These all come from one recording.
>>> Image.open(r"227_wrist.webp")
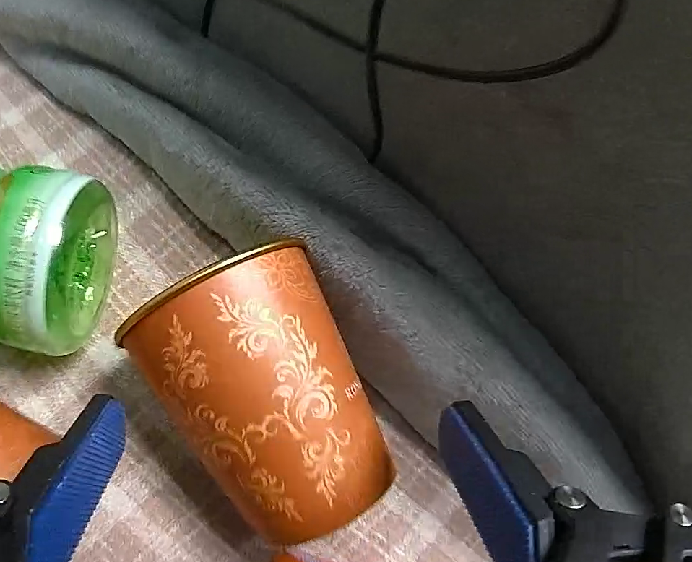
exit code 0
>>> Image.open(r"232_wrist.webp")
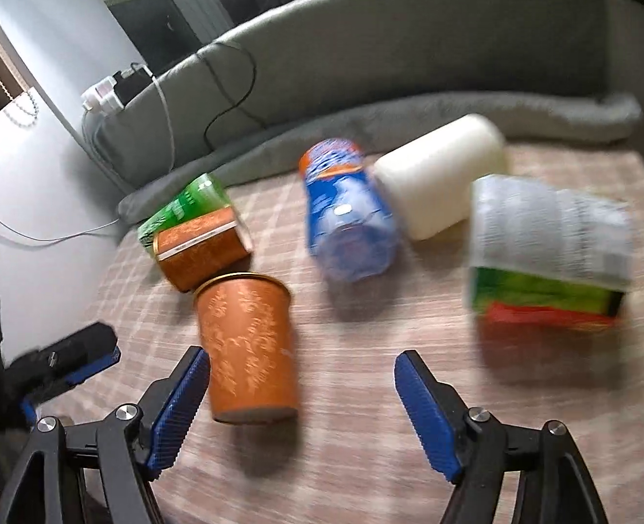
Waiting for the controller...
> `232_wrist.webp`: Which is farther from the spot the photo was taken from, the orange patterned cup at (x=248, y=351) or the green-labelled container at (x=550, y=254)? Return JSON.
{"value": "orange patterned cup"}
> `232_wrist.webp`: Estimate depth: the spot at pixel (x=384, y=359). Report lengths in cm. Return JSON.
{"value_cm": 18.1}
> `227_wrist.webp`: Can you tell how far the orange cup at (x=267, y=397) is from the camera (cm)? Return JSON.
{"value_cm": 11.3}
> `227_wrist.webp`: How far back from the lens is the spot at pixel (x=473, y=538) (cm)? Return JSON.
{"value_cm": 17.5}
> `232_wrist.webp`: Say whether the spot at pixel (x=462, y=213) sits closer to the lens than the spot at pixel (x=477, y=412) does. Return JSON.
{"value": false}
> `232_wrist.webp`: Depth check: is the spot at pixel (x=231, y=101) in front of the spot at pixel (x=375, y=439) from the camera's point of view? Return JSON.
{"value": false}
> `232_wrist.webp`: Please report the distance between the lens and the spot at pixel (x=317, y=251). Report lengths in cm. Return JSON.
{"value_cm": 19.9}
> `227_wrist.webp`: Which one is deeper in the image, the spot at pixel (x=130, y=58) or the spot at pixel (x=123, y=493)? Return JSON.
{"value": "spot at pixel (x=130, y=58)"}
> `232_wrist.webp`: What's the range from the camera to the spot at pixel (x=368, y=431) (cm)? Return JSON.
{"value_cm": 15.5}
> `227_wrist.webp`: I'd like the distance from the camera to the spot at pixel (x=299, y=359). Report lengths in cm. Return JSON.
{"value_cm": 11.9}
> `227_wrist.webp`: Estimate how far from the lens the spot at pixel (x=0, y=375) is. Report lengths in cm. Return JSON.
{"value_cm": 13.3}
